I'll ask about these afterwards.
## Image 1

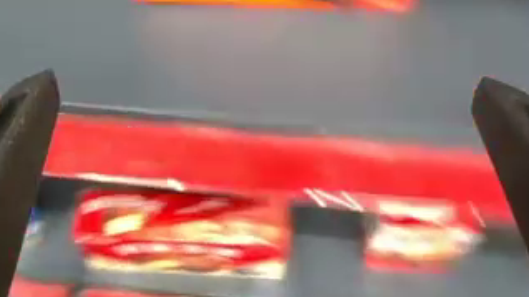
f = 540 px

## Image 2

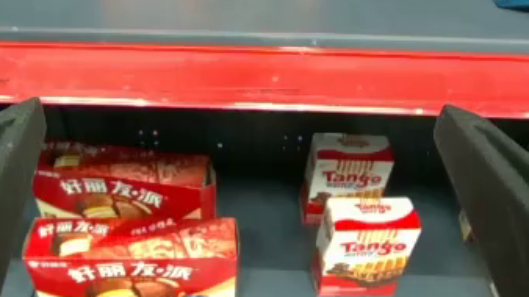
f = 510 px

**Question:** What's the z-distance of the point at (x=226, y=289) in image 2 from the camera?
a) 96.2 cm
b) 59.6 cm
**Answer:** b) 59.6 cm

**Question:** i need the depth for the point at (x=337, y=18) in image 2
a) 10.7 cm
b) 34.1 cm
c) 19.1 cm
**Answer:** b) 34.1 cm

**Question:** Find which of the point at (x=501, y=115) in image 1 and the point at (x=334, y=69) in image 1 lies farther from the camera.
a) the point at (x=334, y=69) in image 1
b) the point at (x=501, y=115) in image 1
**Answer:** a) the point at (x=334, y=69) in image 1

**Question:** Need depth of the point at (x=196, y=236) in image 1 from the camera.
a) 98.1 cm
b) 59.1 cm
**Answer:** b) 59.1 cm

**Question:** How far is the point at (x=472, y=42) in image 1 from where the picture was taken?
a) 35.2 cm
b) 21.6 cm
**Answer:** a) 35.2 cm

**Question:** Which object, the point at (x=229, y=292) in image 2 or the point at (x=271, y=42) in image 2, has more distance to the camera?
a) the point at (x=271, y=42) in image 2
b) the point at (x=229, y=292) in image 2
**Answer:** b) the point at (x=229, y=292) in image 2

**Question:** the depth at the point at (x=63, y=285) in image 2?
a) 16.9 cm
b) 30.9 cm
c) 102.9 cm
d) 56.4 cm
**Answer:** d) 56.4 cm

